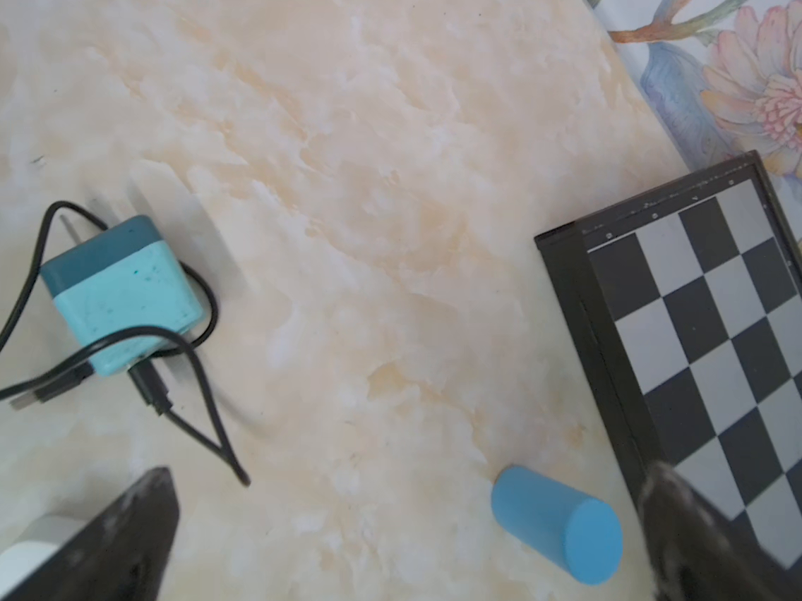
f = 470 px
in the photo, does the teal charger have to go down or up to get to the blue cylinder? down
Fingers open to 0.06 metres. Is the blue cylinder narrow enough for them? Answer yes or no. Yes
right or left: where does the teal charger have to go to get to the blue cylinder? right
